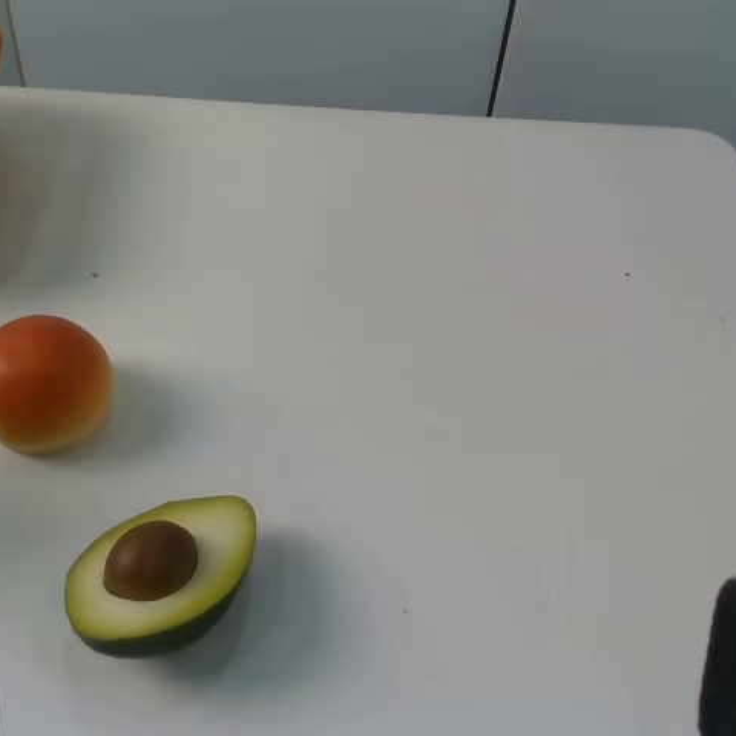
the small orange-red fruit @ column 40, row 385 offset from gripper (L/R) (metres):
left by 0.117
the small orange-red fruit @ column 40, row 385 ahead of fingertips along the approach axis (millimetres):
285
